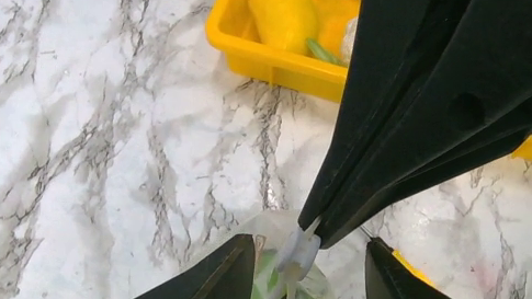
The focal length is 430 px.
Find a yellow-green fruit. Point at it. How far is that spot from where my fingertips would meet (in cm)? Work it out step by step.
Where the fingertips would meet: at (305, 253), depth ≈ 14.9 cm
Yellow-green fruit: at (281, 4), depth ≈ 39.7 cm
Forward = object depth − fingertip depth = 39.7 − 14.9 = 24.8 cm
Right of the fingertips ≈ -3.3 cm
Down from the fingertips ≈ -19.9 cm
Distance = √(forward² + right² + down²) = √(24.8² + (-3.3)² + (-19.9)²) = 32.0 cm
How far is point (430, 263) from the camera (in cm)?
38.8
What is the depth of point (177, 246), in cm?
36.5
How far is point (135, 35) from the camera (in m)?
0.43
